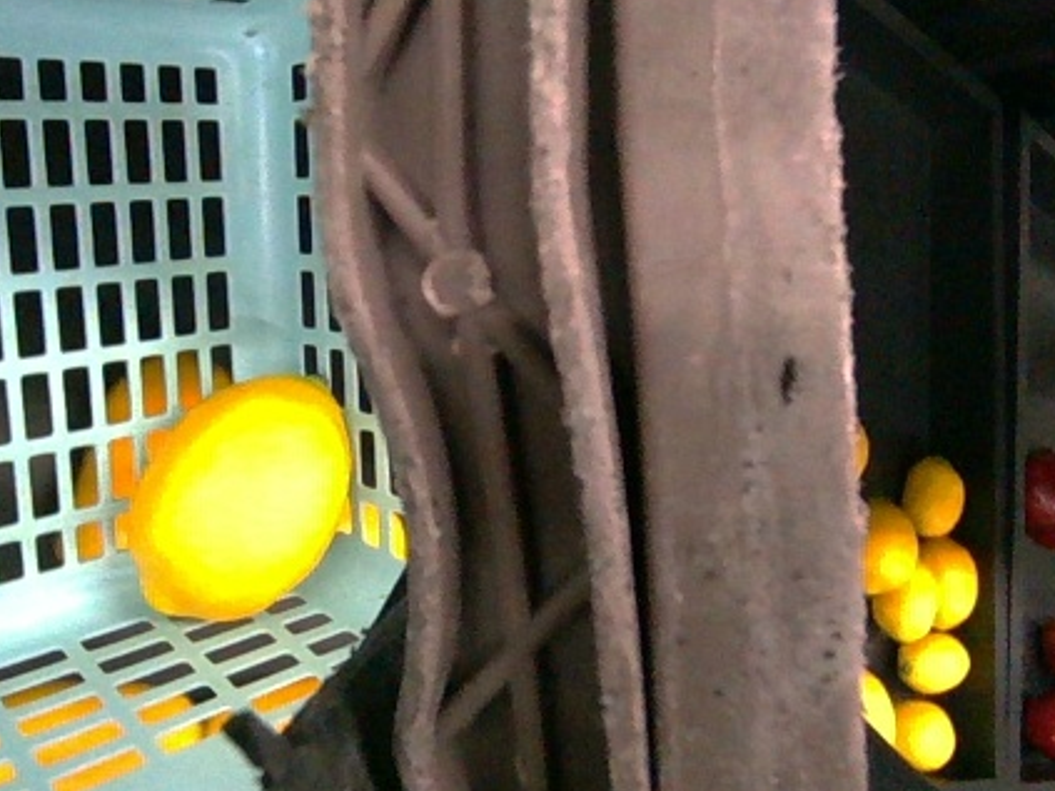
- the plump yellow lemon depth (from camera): 321 mm
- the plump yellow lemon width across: 82 mm
